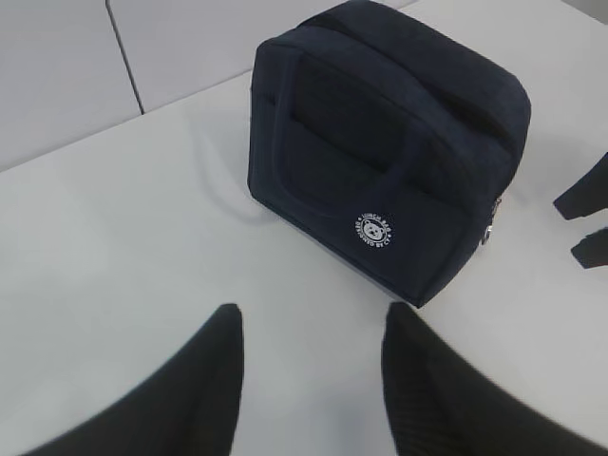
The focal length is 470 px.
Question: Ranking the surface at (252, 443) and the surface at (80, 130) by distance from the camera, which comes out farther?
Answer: The surface at (80, 130).

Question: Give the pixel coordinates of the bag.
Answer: (380, 142)

